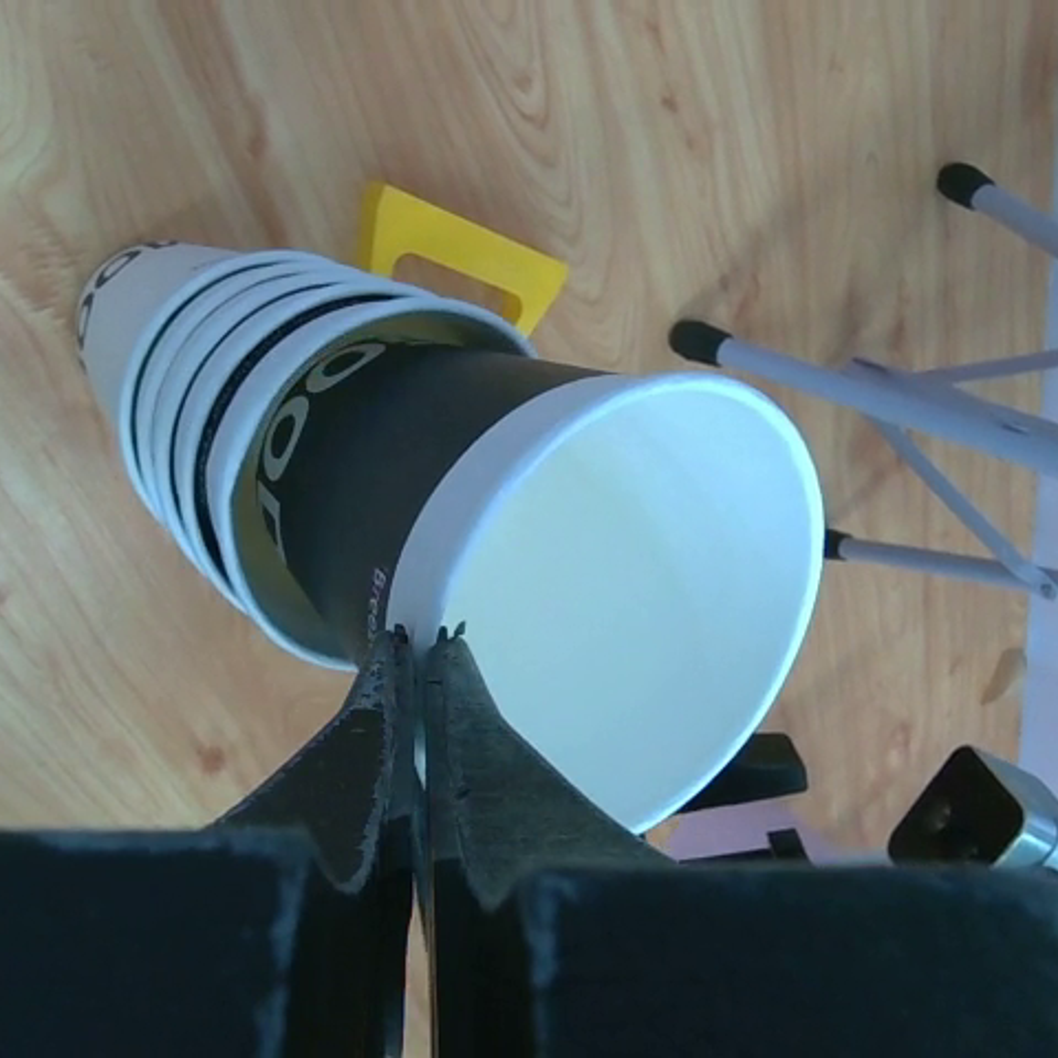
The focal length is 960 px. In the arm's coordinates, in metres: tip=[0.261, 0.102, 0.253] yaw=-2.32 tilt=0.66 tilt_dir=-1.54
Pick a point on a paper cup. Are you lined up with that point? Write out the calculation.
Paper cup: pixel (560, 505)
Spot straight below the gripper: (334, 561)
Offset right in the image ≈ 0.048 m
Offset up in the image ≈ 0.004 m
Image right, in the arm's axes = (cos(yaw), sin(yaw)) = (cos(-2.32), sin(-2.32)) = (-0.681, -0.732)
Image up, in the arm's axes = (-sin(yaw), cos(yaw)) = (0.732, -0.681)
Move = offset right × image right + offset up × image up = 0.048 × (-0.681, -0.732) + 0.004 × (0.732, -0.681) = (-0.030, -0.038) m
Target = tip + move = (0.261, 0.102) + (-0.030, -0.038) = (0.231, 0.064) m
Distance to move = √((-0.030)² + (-0.038)²) = 0.048 m
Lined up (within 0.02 m)? 0.048 ≥ 0.02, so no
